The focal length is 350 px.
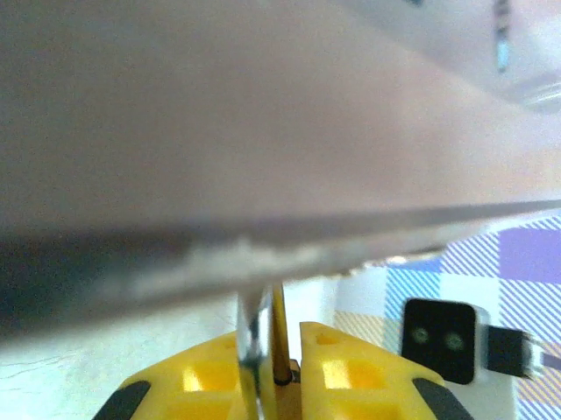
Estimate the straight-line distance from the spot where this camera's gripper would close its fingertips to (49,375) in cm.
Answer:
9.7

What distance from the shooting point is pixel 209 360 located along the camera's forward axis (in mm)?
71

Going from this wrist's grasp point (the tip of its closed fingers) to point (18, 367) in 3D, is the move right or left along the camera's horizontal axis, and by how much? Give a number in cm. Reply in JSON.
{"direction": "left", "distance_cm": 9.0}

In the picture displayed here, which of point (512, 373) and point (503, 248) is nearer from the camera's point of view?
point (512, 373)

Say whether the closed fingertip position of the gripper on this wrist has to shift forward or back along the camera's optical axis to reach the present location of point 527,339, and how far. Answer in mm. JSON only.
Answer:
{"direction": "forward", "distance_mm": 78}

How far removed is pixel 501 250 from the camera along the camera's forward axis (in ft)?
1.87

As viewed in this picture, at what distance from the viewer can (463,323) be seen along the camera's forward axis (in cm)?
18.0

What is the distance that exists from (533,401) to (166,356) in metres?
0.58

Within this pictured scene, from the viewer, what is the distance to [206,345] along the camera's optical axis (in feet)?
0.25

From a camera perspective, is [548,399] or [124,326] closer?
[124,326]

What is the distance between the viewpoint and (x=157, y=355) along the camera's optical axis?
0.18 meters

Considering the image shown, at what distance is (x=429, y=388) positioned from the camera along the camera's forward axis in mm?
59

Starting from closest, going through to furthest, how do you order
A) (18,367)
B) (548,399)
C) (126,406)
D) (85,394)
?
(126,406), (18,367), (85,394), (548,399)

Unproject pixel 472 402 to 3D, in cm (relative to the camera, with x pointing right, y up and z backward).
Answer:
(9.7, -9.4, -16.7)

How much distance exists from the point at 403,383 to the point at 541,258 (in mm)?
635

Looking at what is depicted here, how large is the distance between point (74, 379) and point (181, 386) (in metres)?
0.10

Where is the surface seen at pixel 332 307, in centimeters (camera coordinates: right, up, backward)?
(9.2, -15.6, -55.6)

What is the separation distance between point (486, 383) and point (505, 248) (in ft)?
1.61

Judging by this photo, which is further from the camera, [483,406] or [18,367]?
[483,406]

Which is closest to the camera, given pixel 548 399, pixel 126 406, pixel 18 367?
pixel 126 406

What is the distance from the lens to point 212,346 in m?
0.07

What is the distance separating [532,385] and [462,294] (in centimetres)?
15.4

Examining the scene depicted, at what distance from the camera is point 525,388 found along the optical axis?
513mm

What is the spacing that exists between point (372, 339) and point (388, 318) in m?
0.04

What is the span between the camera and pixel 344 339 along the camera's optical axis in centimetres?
7.8

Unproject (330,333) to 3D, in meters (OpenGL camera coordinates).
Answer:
(0.013, -0.029, -0.081)

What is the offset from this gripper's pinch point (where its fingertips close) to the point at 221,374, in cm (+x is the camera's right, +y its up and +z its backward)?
(-1.2, 0.1, 2.1)
